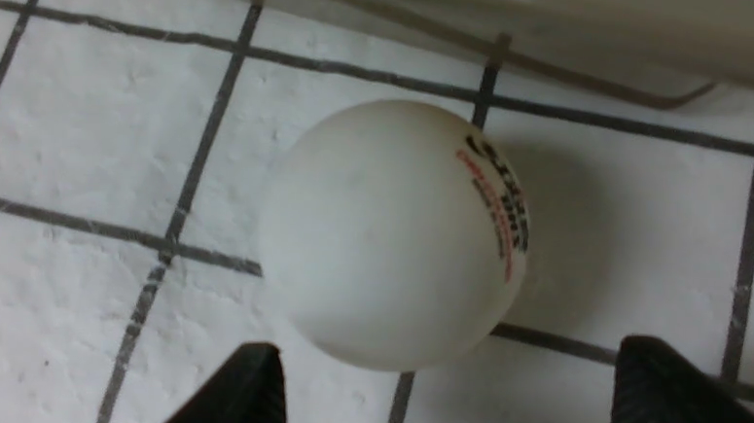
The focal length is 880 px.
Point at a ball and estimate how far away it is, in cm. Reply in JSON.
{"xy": [392, 234], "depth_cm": 11.4}
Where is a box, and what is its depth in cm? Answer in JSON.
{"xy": [553, 6], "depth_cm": 6.2}
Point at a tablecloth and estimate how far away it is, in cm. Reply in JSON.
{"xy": [66, 103], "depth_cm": 17.0}
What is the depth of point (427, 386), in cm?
14.2
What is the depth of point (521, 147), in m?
0.153
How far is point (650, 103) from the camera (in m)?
0.149
